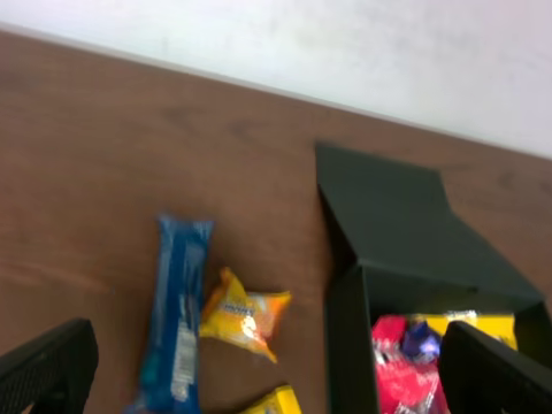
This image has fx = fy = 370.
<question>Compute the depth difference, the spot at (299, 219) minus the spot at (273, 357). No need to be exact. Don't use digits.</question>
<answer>Eleven centimetres</answer>
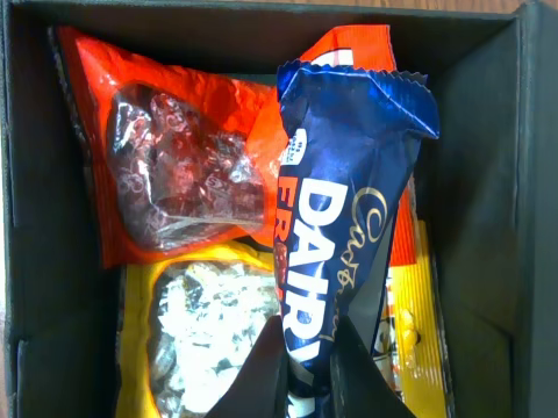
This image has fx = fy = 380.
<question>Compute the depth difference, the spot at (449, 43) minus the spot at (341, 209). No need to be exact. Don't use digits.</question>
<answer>Seven centimetres</answer>
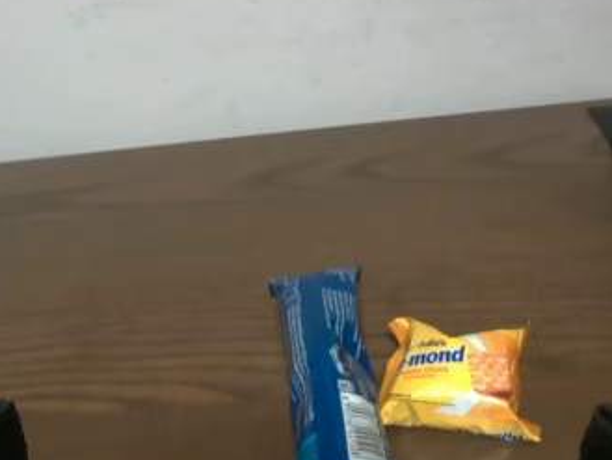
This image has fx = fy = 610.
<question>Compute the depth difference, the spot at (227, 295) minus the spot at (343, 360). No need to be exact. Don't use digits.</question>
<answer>Eleven centimetres</answer>
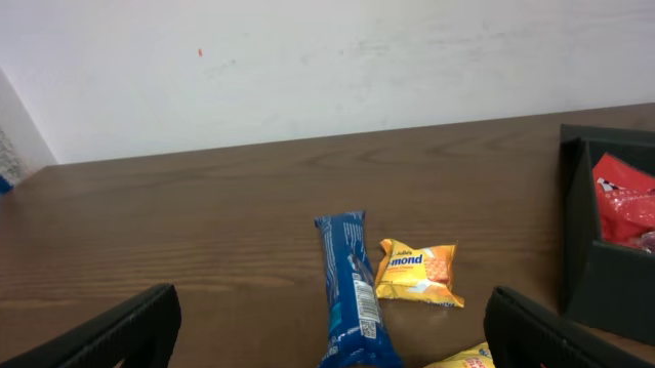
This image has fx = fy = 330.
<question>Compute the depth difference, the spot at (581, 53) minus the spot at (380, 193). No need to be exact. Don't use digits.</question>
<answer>Eleven centimetres</answer>
